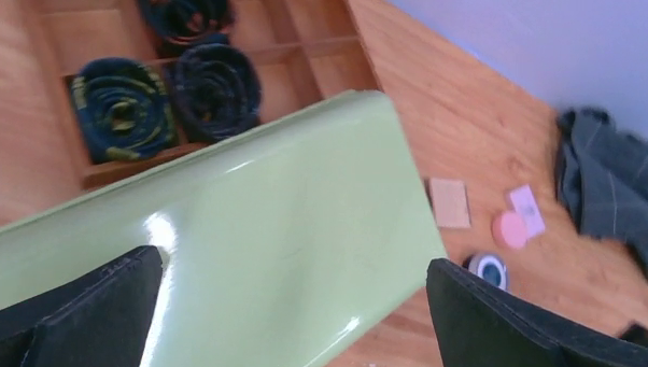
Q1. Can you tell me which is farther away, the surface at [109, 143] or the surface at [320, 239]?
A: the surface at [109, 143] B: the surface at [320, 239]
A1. A

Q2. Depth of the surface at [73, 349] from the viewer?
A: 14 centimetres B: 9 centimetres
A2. B

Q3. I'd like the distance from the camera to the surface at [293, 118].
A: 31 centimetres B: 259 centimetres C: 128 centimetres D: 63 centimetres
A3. A

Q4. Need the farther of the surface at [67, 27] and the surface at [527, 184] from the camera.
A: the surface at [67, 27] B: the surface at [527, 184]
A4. B

